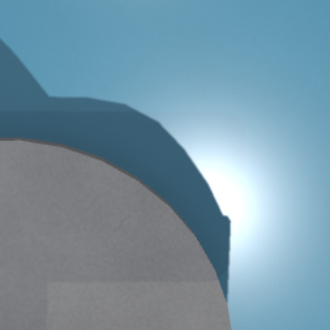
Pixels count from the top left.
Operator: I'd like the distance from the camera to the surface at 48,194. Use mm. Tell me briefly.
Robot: It's roughly 131 millimeters from the lens.
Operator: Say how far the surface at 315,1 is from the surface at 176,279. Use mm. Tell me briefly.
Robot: They're about 63 millimeters apart.
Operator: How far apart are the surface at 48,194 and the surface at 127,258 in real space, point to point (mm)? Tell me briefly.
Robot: About 21 millimeters.
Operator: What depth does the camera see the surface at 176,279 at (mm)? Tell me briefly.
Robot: The surface at 176,279 sits about 138 millimeters away.
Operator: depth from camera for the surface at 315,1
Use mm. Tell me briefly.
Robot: Depth: 134 millimeters.
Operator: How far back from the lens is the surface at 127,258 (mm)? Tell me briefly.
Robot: Estimated at 136 millimeters.
